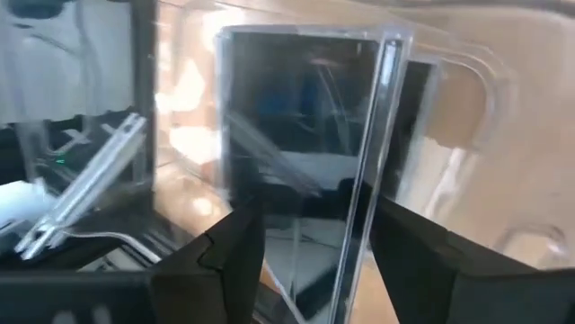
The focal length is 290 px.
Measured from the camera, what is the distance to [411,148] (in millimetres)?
166

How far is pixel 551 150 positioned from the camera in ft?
0.446

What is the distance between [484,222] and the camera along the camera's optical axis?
0.521ft

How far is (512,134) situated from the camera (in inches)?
5.57

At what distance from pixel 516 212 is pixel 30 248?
35.8cm

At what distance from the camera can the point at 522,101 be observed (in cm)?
13.6

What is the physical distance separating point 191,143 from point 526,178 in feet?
0.794

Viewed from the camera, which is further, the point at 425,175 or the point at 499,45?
the point at 425,175

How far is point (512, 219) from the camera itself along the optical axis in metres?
0.151

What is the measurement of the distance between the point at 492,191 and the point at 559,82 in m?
0.058

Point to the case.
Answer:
(305, 117)

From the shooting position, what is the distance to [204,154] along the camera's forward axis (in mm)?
261

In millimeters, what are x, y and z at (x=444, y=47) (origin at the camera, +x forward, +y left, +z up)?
(147, -81, 58)

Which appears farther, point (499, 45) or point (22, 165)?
point (22, 165)

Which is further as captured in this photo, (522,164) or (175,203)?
(175,203)

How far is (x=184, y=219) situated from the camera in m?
0.304

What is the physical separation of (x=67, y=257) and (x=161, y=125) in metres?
0.144

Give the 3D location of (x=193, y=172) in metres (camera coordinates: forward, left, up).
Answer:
(0.276, 0.088, -0.010)
